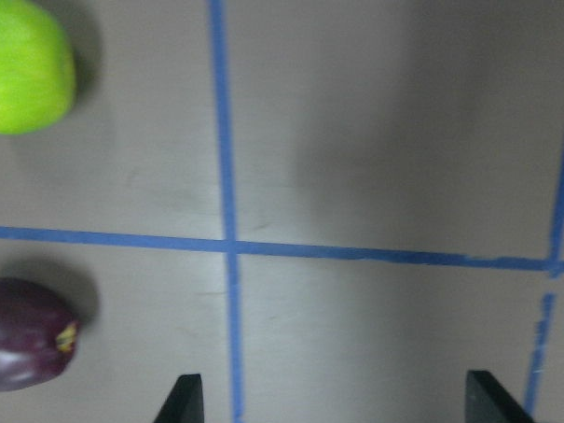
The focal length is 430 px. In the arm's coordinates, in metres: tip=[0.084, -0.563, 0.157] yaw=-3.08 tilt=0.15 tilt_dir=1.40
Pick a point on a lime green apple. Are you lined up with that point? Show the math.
Lime green apple: pixel (35, 60)
Where the gripper would land: (323, 246)
Error right in the picture ≈ -0.156 m
Error up in the picture ≈ 0.127 m
Picture right, in the arm's axes = (cos(yaw), sin(yaw)) = (cos(-3.08), sin(-3.08)) = (-0.998, -0.062)
Picture up, in the arm's axes = (-sin(yaw), cos(yaw)) = (0.062, -0.998)
Move = error right × picture right + error up × picture up = -0.156 × (-0.998, -0.062) + 0.127 × (0.062, -0.998) = (0.164, -0.117) m
New position = tip + move = (0.084, -0.563) + (0.164, -0.117) = (0.248, -0.680) m
Length of the move = √(0.164² + (-0.117)²) = 0.201 m
Lined up (within 0.02 m)? 0.201 ≥ 0.02, so no
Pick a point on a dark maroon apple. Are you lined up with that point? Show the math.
Dark maroon apple: pixel (37, 324)
Where the gripper would land: (323, 246)
Error right in the picture ≈ -0.193 m
Error up in the picture ≈ -0.037 m
Picture right, in the arm's axes = (cos(yaw), sin(yaw)) = (cos(-3.08), sin(-3.08)) = (-0.998, -0.062)
Picture up, in the arm's axes = (-sin(yaw), cos(yaw)) = (0.062, -0.998)
Move = error right × picture right + error up × picture up = -0.193 × (-0.998, -0.062) + (-0.037) × (0.062, -0.998) = (0.190, 0.049) m
New position = tip + move = (0.084, -0.563) + (0.190, 0.049) = (0.274, -0.514) m
Length of the move = √(0.190² + 0.049²) = 0.196 m
Lined up (within 0.02 m)? 0.196 ≥ 0.02, so no
